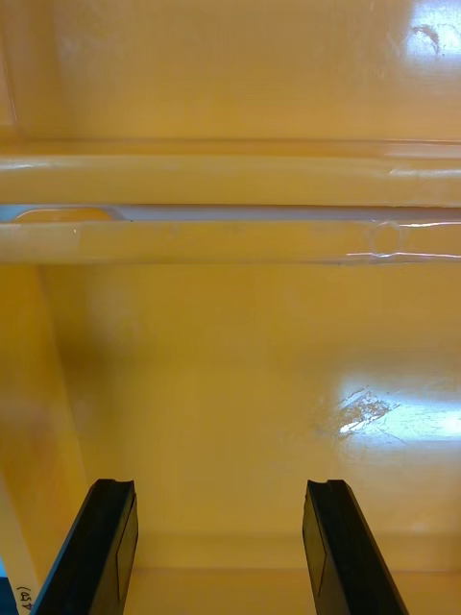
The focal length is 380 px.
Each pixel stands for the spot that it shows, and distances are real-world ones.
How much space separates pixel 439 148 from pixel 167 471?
0.801 feet

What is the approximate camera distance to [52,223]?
0.410 ft

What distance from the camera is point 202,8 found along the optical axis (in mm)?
154

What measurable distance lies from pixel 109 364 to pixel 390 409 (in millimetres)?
174

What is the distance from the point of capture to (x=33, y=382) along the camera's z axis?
199 millimetres

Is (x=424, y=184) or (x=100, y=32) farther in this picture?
(x=100, y=32)

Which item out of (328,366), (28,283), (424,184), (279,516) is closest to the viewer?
(424,184)

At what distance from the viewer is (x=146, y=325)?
21.3 cm

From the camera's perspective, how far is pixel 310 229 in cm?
12.2

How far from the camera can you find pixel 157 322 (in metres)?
0.212

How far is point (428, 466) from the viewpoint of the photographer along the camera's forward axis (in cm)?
25.3

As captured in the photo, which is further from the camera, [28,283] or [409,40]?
[28,283]

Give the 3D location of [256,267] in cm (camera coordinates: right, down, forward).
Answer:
(1.8, -2.1, 20.0)

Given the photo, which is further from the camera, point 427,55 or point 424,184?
point 427,55

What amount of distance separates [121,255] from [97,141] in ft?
0.258

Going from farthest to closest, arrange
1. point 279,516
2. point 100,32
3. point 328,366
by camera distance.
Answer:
point 279,516, point 328,366, point 100,32

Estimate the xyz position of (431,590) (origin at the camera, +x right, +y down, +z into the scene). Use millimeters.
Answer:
(156, 211, 280)

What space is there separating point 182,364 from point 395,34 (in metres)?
0.188

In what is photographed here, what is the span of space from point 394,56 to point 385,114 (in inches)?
0.89

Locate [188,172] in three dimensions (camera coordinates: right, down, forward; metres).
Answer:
(-0.011, -0.043, 0.120)

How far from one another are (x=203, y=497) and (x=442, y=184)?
0.240m

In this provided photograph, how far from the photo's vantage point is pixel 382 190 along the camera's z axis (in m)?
0.122

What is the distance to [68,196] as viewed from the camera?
0.123 m
